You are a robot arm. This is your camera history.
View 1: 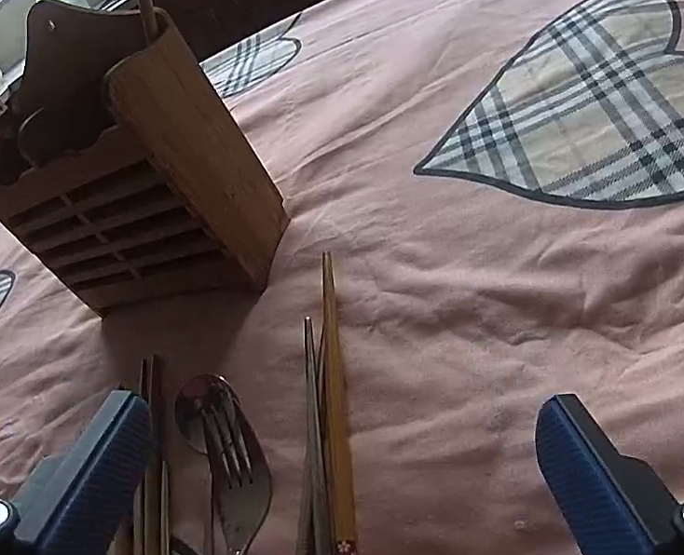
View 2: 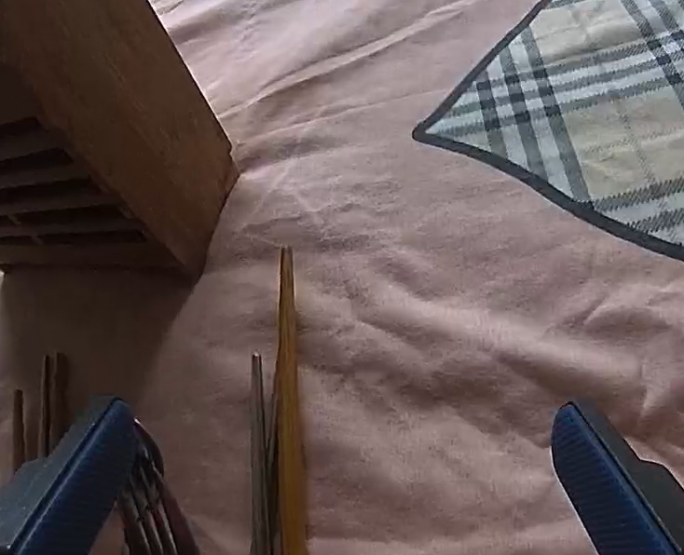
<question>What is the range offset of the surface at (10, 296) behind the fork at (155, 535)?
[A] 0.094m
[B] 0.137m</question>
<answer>A</answer>
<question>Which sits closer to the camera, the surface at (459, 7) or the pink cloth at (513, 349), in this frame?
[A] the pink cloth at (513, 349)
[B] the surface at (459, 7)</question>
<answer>A</answer>
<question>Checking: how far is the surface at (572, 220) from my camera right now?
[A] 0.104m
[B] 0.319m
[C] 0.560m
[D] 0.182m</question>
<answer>D</answer>
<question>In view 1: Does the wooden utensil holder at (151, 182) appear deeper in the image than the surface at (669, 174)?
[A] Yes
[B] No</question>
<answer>A</answer>
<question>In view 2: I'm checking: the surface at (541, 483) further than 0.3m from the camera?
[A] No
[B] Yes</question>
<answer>A</answer>
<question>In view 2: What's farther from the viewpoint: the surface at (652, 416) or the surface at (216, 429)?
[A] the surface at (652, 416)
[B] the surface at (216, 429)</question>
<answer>B</answer>
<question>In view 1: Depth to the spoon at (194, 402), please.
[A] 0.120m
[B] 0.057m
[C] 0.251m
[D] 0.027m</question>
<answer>C</answer>
